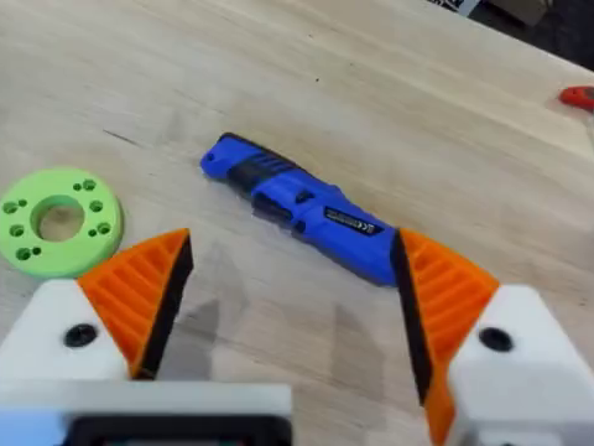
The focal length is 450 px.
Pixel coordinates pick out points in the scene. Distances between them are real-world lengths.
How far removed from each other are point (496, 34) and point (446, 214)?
263 millimetres

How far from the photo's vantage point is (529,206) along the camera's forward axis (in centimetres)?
47.6

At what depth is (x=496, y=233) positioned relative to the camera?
45.5cm

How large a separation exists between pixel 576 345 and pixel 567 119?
258mm

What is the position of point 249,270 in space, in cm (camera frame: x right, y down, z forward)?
(-4.1, 4.0, 38.1)

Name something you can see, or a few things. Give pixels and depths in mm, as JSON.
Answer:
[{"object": "fat blue cylindrical screwdriver", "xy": [303, 208], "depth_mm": 370}]

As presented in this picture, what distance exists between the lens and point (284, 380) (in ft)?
1.177

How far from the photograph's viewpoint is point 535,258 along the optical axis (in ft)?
1.494

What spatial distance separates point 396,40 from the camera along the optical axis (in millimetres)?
513

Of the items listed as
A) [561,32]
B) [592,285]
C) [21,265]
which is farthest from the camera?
[561,32]

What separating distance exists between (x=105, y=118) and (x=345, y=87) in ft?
0.785

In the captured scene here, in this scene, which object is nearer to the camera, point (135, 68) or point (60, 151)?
point (60, 151)

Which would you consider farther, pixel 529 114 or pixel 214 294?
pixel 529 114

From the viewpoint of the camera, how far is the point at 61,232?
35.1 centimetres

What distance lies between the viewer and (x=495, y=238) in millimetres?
452

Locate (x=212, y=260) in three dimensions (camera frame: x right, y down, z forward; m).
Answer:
(-0.071, 0.031, 0.376)

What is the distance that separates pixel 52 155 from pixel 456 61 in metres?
0.435

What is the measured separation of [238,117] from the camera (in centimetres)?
42.9
